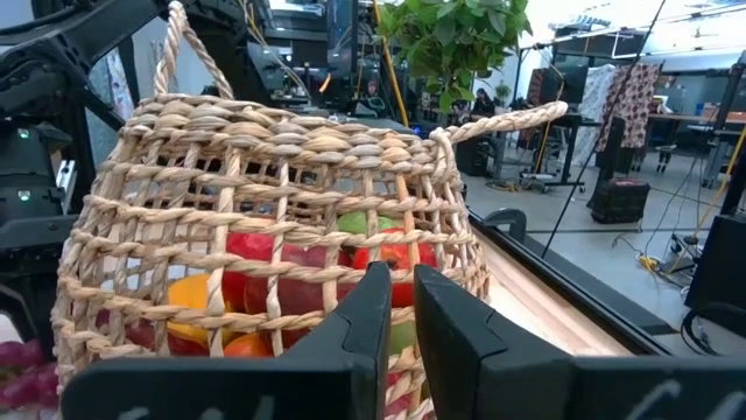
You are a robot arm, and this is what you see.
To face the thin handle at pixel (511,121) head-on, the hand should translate 93 mm right and 20 mm up.
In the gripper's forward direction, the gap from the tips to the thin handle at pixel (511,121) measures 189 mm.
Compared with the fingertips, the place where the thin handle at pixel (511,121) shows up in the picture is higher.
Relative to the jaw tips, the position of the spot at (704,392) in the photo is lower.
